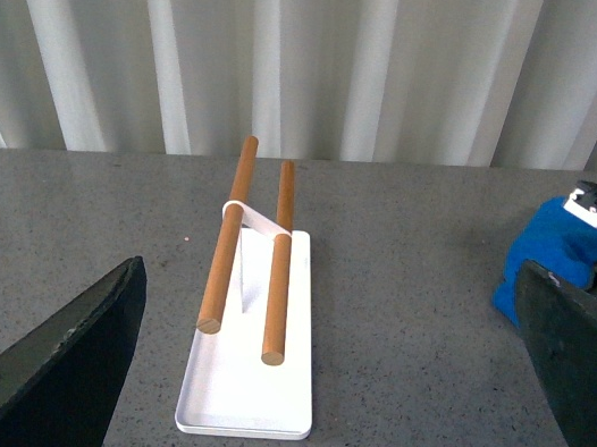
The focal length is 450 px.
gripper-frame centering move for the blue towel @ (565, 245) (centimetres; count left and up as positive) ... -23.6, -17.4
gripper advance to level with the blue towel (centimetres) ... 23.2
